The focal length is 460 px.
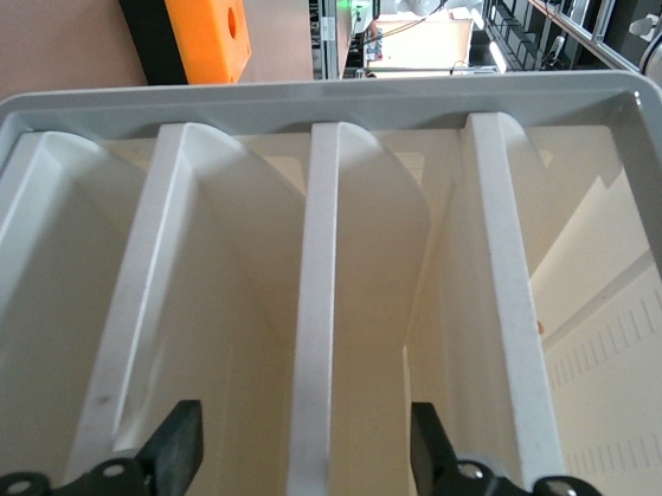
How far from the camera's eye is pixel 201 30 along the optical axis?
32.2 centimetres

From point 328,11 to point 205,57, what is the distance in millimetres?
1582

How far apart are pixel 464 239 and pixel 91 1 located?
262 mm

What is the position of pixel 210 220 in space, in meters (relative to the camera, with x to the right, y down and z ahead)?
(-0.059, -0.013, 0.227)

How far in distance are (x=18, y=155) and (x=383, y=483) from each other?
37.5 cm

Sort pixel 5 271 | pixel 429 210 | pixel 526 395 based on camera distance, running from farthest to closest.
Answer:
1. pixel 429 210
2. pixel 5 271
3. pixel 526 395

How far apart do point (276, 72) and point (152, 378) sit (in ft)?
2.323

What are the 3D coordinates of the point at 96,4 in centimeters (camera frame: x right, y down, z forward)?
(-14.4, -14.9, 28.5)

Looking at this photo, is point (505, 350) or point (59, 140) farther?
point (59, 140)

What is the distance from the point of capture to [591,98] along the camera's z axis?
0.191m

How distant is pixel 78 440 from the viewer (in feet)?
0.455

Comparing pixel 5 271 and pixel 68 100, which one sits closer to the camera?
pixel 5 271

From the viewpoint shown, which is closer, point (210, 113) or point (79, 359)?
point (210, 113)

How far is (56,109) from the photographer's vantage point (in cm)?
20.6

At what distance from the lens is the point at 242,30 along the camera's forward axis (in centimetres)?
36.9

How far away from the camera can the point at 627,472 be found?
0.604 ft

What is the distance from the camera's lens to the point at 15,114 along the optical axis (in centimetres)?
20.6

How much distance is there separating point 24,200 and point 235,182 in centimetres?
9.0

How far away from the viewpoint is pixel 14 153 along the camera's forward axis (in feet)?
0.662

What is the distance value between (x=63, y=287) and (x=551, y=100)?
0.237 meters

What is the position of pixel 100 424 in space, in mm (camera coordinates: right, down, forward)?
(-72, 55, 141)

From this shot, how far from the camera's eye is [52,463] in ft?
0.674

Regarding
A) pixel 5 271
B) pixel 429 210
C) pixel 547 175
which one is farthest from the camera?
pixel 429 210
